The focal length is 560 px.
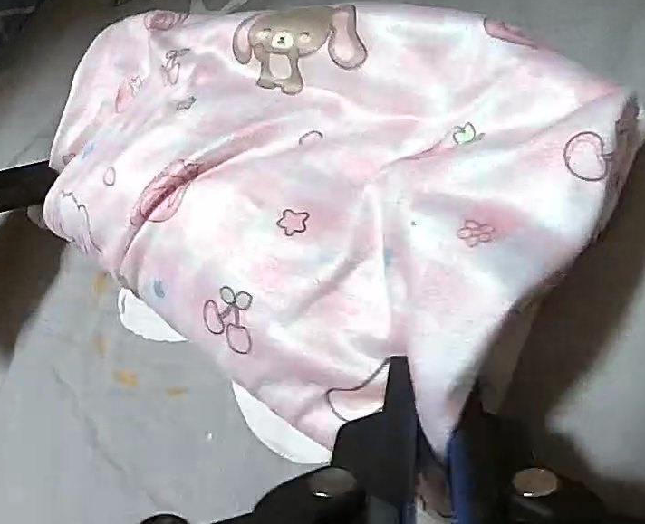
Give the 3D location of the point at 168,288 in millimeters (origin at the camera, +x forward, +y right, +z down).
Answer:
(170, -48, 8)

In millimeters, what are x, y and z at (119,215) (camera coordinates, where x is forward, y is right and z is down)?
(187, -72, -15)

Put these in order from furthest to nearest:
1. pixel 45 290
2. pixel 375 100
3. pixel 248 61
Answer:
pixel 45 290, pixel 248 61, pixel 375 100

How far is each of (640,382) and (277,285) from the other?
0.300 ft

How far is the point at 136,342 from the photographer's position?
0.21 meters

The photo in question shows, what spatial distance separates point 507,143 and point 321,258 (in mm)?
52

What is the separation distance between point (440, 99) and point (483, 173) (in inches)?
1.22

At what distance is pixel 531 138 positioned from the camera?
11.3 centimetres

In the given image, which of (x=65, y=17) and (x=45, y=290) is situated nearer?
(x=45, y=290)

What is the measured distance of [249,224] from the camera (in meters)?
0.15

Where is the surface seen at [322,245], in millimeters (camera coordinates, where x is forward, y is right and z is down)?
(138, 0, -4)

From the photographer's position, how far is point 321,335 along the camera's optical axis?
13.4cm

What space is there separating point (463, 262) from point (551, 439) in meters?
0.05

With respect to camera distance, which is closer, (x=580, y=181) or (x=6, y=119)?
(x=580, y=181)

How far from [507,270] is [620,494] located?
58mm

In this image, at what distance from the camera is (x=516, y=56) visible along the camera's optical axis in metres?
0.12

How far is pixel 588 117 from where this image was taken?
0.11 metres

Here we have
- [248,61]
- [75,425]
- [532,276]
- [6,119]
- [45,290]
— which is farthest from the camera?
[6,119]

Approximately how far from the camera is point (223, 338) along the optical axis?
0.505 feet

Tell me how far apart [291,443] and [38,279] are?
20.0 centimetres

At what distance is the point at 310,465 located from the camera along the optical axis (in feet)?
0.48

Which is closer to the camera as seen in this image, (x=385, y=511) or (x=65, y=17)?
(x=385, y=511)

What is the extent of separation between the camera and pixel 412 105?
14.1 centimetres
